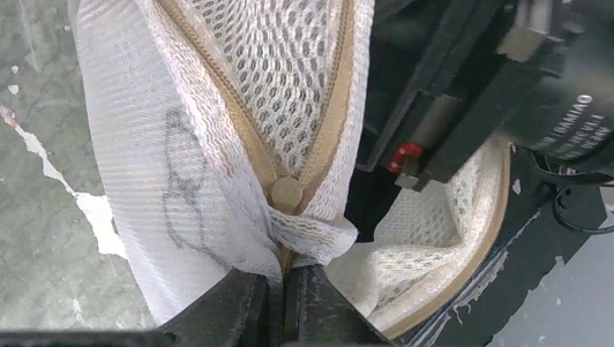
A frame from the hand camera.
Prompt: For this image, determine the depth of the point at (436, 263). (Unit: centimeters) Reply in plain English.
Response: The estimated depth of the point at (436, 263) from the camera is 17.0 centimeters.

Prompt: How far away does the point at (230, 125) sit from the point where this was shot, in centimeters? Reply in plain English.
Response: The point at (230, 125) sits 11.0 centimeters from the camera.

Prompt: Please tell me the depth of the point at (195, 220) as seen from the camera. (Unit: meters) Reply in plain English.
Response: The range from the camera to the point at (195, 220) is 0.125 meters.

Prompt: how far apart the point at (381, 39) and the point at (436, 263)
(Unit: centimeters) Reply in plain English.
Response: distance from the point at (381, 39) to the point at (436, 263) is roughly 7.9 centimeters

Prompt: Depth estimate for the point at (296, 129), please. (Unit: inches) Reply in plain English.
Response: The point at (296, 129) has a depth from the camera of 4.5 inches.

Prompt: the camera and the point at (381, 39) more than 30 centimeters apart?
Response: no

